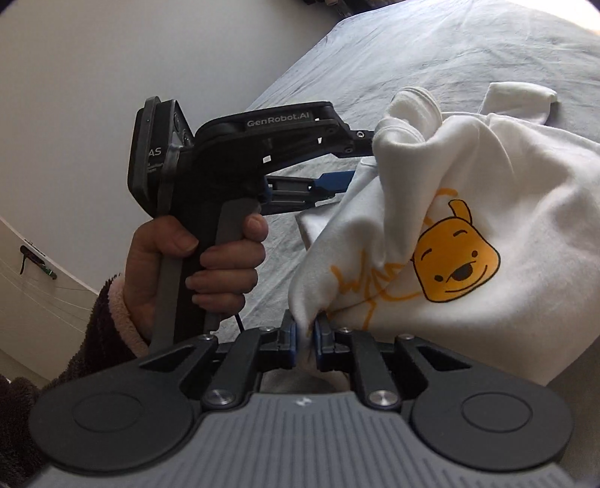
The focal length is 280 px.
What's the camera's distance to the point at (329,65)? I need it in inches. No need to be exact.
31
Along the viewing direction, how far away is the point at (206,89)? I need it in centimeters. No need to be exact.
160
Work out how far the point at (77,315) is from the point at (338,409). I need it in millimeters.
2055
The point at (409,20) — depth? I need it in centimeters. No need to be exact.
65
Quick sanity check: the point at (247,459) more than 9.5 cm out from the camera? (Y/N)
N
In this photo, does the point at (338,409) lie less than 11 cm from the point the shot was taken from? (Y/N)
Y
